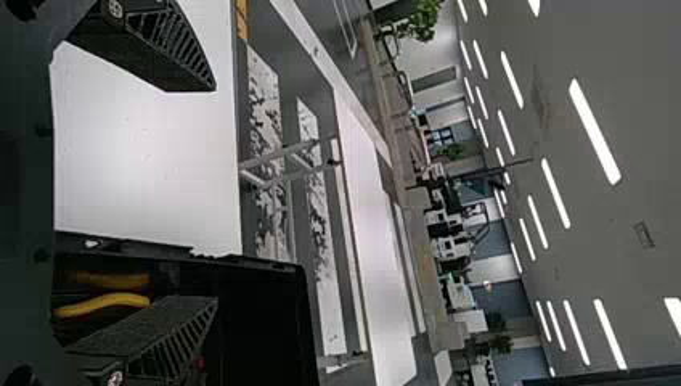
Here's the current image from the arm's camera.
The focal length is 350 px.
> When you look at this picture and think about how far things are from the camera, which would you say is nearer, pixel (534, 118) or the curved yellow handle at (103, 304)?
The curved yellow handle at (103, 304).
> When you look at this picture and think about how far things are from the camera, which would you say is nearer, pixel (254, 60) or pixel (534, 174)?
Pixel (254, 60).
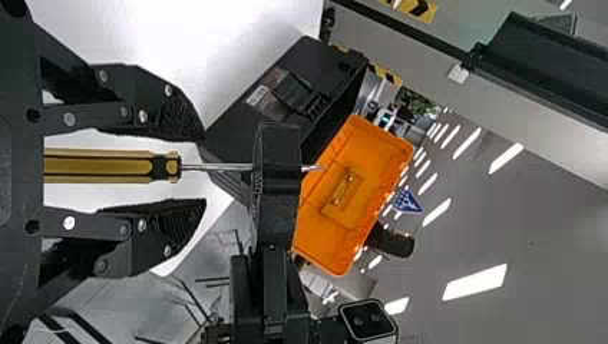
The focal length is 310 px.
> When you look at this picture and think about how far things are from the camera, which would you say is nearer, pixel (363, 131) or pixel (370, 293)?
Pixel (363, 131).
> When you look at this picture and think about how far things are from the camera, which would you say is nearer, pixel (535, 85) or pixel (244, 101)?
Pixel (244, 101).
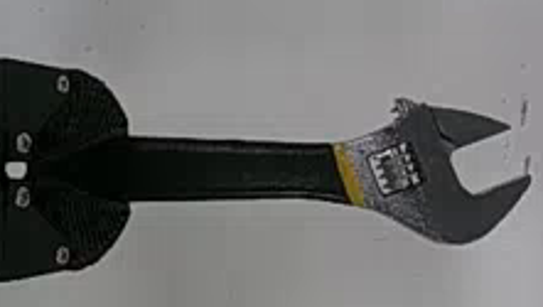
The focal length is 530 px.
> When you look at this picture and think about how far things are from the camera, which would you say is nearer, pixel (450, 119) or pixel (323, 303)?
Pixel (450, 119).
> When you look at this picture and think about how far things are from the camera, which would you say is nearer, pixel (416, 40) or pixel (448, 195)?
Pixel (448, 195).
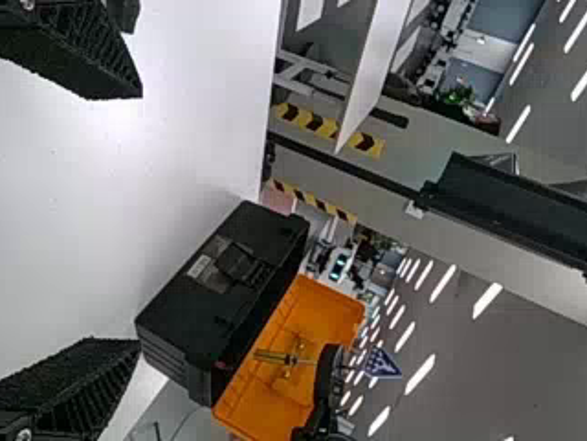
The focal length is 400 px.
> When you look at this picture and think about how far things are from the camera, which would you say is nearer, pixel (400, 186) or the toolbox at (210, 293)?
The toolbox at (210, 293).
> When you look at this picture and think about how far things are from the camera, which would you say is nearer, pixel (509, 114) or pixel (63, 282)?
Pixel (63, 282).
